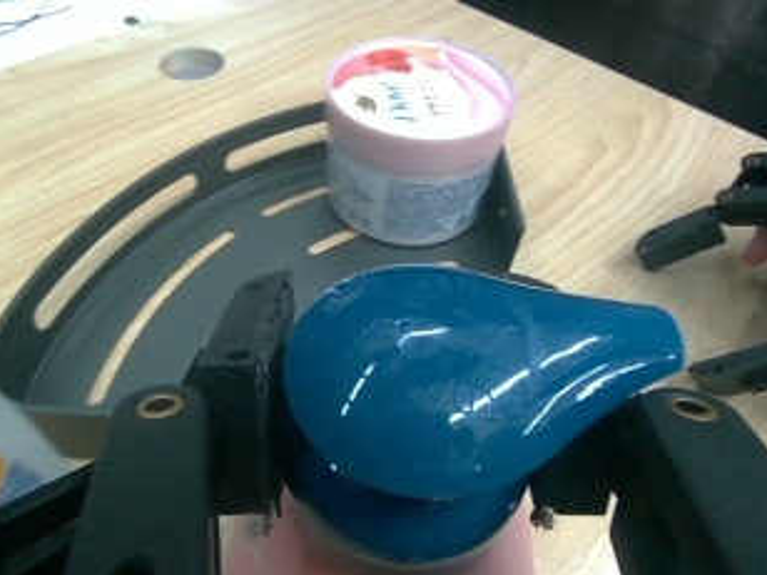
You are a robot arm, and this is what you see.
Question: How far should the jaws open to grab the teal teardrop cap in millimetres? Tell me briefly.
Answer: 46 mm or so.

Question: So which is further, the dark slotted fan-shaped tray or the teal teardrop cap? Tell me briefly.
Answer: the dark slotted fan-shaped tray

